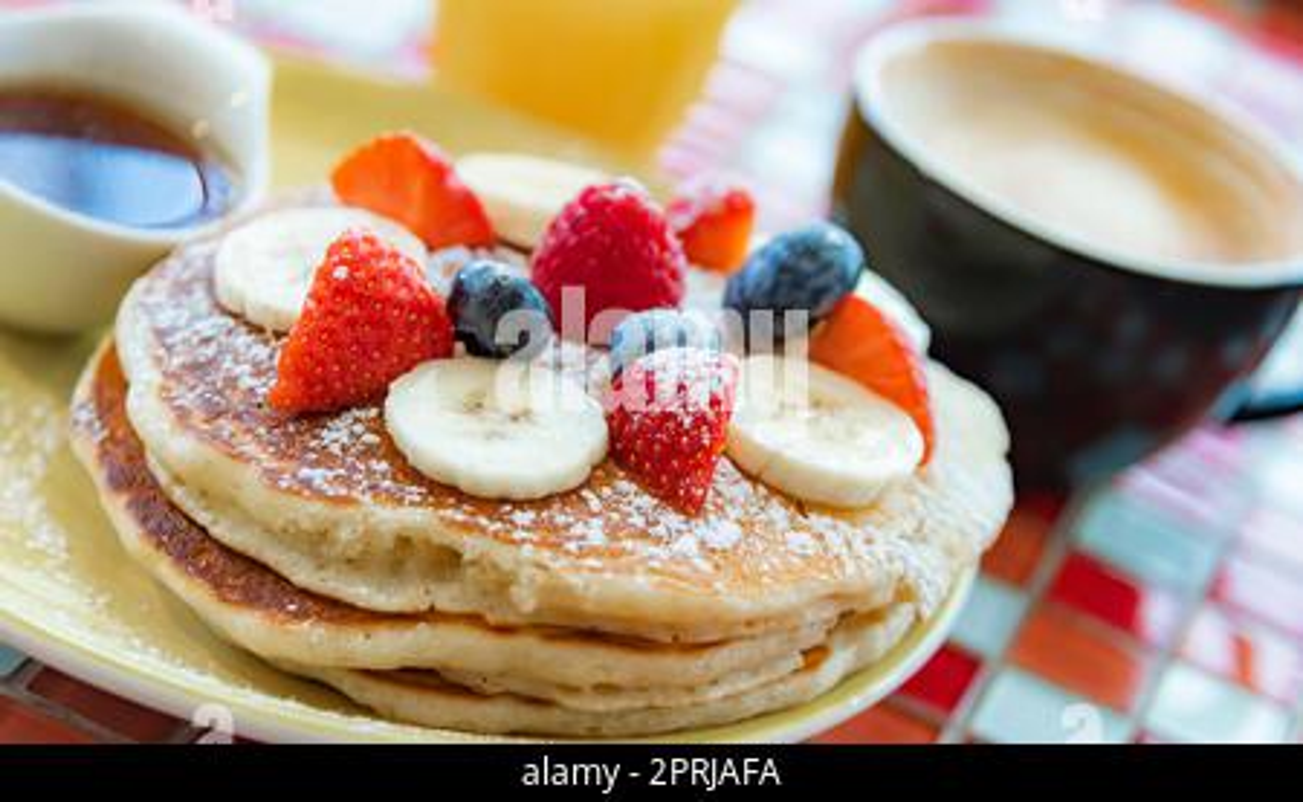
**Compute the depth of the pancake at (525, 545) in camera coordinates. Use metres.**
The pancake at (525, 545) appears at a camera distance of 0.32 metres.

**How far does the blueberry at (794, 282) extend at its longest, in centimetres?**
The span of the blueberry at (794, 282) along its longest direction is 2 centimetres.

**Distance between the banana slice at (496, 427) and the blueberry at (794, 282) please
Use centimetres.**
From the banana slice at (496, 427) to the blueberry at (794, 282) it is 6 centimetres.

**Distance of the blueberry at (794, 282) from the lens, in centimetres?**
From the lens, the blueberry at (794, 282) is about 37 centimetres away.

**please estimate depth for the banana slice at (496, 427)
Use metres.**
The z-distance from the camera to the banana slice at (496, 427) is 0.34 metres.

